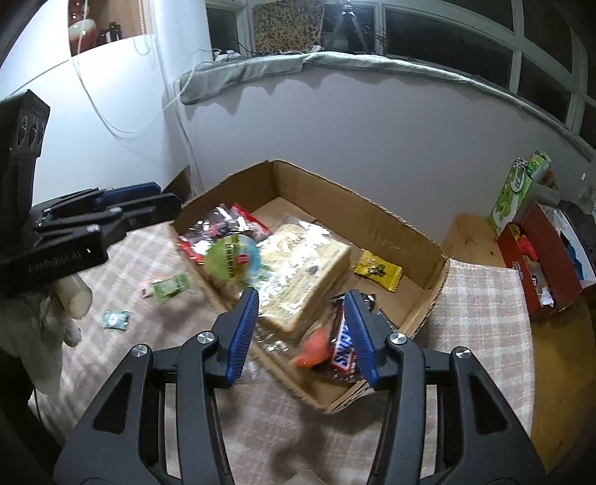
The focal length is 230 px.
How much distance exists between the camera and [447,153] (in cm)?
51.5

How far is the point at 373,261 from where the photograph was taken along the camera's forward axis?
8.94 inches

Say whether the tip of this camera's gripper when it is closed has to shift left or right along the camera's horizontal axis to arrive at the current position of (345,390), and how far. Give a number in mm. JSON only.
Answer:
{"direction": "right", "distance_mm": 38}

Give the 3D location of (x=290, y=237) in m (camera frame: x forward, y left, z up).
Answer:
(0.223, 0.008, -0.002)

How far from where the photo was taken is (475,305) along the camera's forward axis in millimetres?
192

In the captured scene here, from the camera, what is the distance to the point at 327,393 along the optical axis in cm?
15.6

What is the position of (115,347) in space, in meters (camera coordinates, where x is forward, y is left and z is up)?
(0.183, 0.217, -0.132)

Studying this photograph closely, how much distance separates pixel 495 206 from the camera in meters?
0.565

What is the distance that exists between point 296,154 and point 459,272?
1.776 feet

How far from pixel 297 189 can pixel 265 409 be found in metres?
0.256

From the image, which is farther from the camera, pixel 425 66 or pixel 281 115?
pixel 281 115

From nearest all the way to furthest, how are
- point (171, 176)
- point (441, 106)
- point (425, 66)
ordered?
point (425, 66)
point (441, 106)
point (171, 176)

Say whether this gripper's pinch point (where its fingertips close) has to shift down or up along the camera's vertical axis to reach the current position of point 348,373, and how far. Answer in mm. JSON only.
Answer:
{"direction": "down", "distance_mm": 73}

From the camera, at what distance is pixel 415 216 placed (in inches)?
27.26

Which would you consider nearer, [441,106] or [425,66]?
[425,66]

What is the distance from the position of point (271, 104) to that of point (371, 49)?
736mm

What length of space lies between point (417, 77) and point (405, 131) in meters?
0.155

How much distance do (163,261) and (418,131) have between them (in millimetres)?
628

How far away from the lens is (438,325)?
0.188 metres

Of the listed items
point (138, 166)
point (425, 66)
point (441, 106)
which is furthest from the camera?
point (138, 166)

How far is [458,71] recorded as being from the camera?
772 millimetres

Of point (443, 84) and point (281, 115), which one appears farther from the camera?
point (281, 115)

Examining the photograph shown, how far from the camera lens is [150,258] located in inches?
10.89

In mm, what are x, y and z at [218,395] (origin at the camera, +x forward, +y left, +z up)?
(160, 72, -142)

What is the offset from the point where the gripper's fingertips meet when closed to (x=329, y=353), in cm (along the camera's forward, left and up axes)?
(2.3, -2.1, -5.0)

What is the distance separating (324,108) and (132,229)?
551 mm

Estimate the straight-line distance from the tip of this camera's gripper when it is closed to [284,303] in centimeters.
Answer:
5.8
